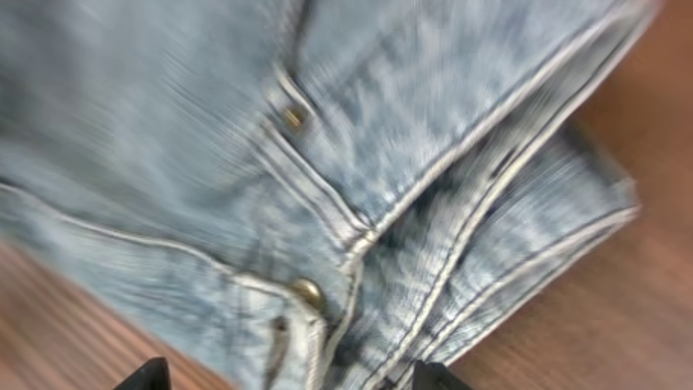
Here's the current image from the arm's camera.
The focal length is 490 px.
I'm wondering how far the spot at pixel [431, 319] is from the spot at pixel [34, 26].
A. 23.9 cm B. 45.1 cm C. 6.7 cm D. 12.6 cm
A
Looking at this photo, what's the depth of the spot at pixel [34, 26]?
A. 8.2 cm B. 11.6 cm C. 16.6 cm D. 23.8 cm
D
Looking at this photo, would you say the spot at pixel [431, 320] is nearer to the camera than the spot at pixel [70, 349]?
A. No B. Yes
B
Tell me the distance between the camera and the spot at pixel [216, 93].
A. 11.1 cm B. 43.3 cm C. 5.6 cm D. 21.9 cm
D
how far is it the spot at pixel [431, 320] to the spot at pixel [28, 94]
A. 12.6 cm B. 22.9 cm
B
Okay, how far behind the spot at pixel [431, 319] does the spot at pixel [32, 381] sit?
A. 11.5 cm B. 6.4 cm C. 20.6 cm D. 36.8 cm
B
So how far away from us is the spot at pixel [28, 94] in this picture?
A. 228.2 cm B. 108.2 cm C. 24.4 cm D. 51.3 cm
C
